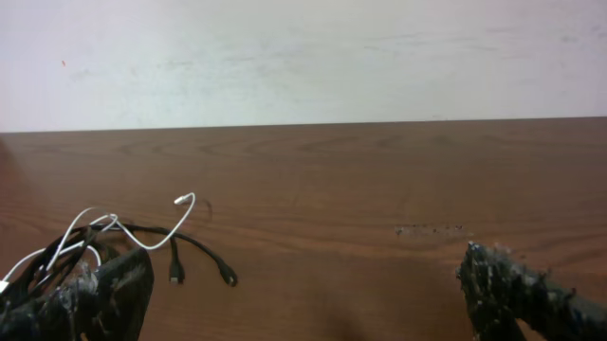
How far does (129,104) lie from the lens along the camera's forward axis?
2.295 ft

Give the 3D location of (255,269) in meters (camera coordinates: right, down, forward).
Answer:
(-0.047, 0.106, 0.323)

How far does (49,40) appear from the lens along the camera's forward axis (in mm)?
658

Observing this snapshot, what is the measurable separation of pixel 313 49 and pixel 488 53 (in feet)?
0.942

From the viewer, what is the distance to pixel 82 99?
722mm

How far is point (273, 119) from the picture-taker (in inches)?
25.06

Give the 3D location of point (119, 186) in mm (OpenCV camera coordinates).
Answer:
(-304, 29, 512)

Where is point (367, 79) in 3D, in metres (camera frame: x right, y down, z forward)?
(0.120, -0.162, 0.554)

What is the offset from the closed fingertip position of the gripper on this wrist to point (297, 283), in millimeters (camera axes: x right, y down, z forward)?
(-3, 77, 206)

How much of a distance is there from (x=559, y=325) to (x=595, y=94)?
2.029 feet

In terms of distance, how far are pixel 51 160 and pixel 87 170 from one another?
134mm

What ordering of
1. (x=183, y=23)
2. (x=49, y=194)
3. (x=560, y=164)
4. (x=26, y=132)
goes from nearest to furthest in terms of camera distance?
(x=560, y=164) → (x=49, y=194) → (x=183, y=23) → (x=26, y=132)

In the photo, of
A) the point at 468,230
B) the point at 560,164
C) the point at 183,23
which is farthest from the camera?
the point at 183,23

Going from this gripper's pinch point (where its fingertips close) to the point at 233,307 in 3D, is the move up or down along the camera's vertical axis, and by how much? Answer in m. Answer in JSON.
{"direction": "down", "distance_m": 0.095}

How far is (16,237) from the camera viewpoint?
0.427 meters

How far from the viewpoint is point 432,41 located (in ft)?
1.638

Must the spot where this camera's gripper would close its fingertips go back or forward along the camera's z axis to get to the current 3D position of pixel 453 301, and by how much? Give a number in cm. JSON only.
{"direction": "forward", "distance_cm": 16.8}

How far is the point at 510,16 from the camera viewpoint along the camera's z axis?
0.460 metres

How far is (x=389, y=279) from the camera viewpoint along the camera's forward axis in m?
0.290

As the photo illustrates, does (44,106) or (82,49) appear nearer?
(82,49)

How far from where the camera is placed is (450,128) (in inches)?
20.89

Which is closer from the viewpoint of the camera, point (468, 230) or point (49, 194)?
point (468, 230)

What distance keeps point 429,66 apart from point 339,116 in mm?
179

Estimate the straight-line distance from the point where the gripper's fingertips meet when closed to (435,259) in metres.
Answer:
0.253

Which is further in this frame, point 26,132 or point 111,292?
point 26,132

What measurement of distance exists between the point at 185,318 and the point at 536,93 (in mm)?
605

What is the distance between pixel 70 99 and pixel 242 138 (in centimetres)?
46.7
